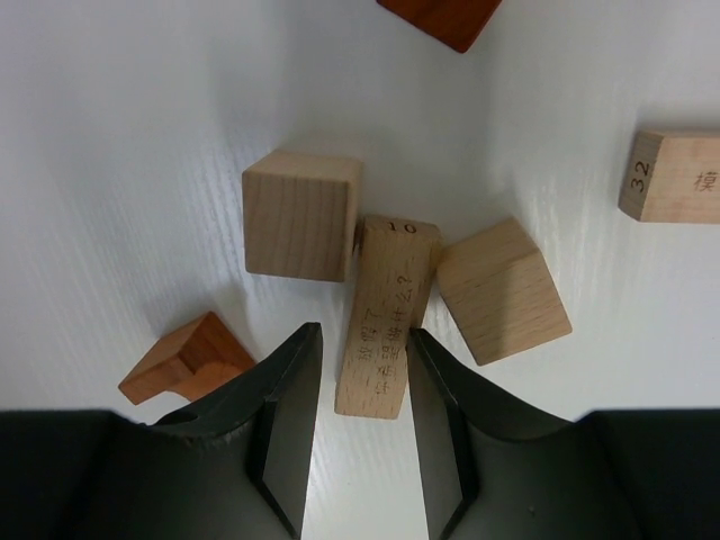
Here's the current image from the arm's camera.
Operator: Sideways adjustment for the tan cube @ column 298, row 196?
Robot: 0.016m left.
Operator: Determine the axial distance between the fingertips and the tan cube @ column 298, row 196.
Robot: 0.012m.
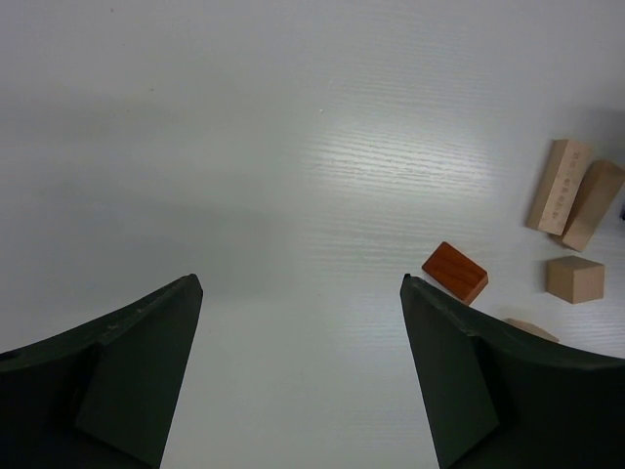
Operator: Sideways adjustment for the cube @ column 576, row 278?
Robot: 0.219m right.
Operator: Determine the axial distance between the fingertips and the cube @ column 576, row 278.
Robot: 0.087m.
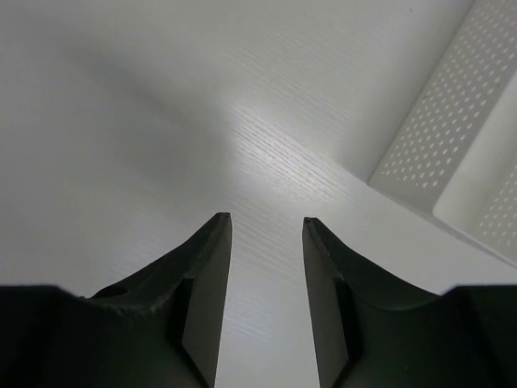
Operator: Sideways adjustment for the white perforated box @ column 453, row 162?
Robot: 0.127m right.
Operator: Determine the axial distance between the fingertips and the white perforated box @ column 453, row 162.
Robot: 0.084m.
